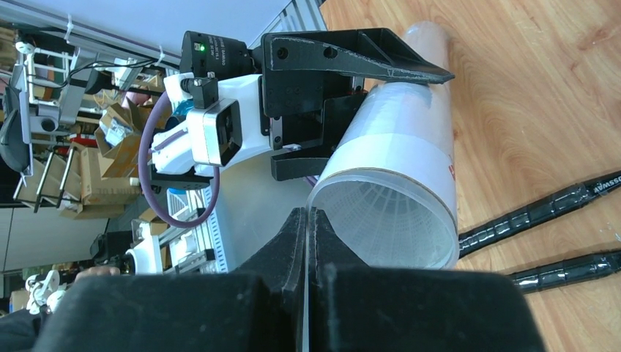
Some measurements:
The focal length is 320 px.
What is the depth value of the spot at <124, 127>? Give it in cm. 224.7 centimetres
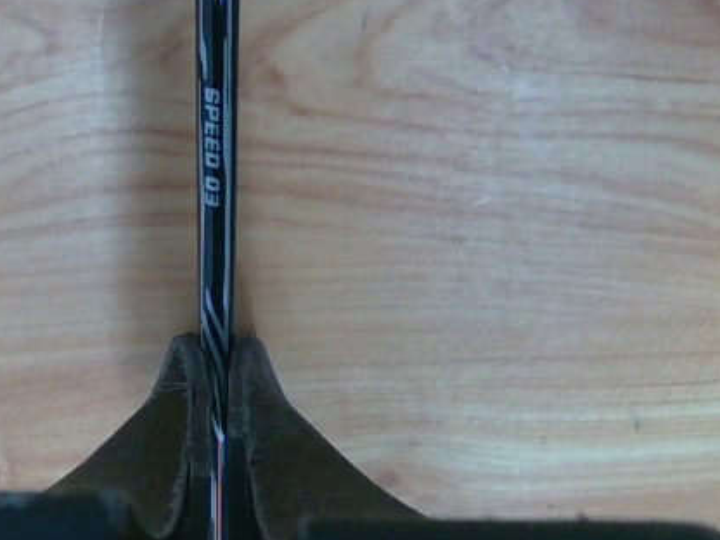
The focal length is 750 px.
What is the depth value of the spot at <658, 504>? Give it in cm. 18.0 centimetres
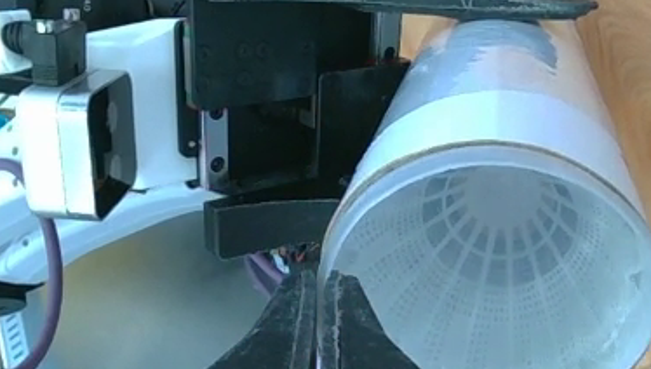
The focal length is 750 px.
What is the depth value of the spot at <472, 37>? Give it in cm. 22.1 centimetres
